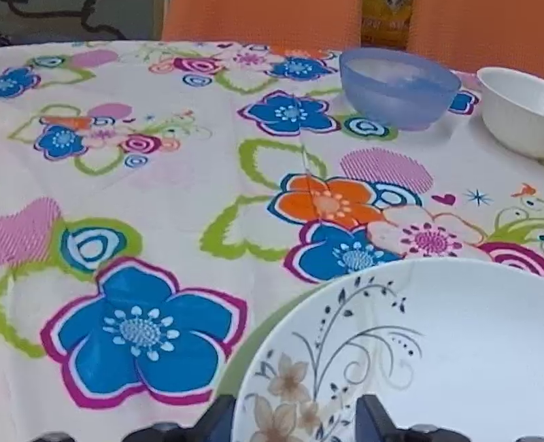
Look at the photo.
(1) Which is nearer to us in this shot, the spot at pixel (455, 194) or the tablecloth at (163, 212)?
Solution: the tablecloth at (163, 212)
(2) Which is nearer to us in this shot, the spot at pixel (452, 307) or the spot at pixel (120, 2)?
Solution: the spot at pixel (452, 307)
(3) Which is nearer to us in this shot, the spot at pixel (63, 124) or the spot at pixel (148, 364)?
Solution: the spot at pixel (148, 364)
